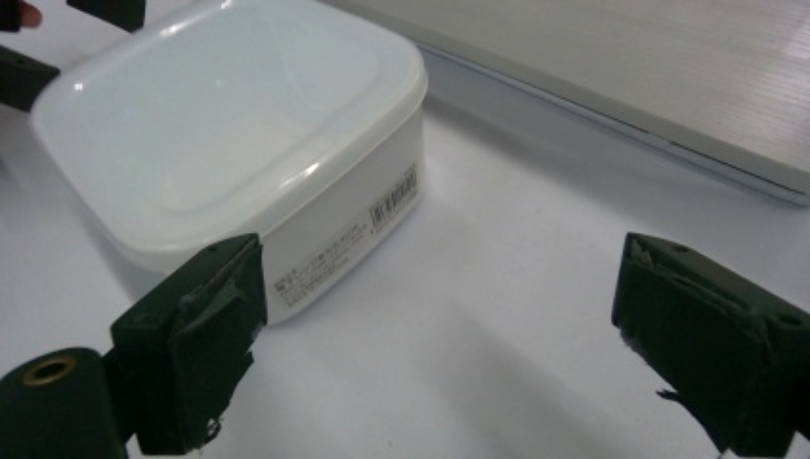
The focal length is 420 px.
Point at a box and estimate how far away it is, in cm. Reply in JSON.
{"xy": [277, 163], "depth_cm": 11.8}
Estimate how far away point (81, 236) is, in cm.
19.8
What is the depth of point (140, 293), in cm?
17.5
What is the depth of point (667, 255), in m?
0.078
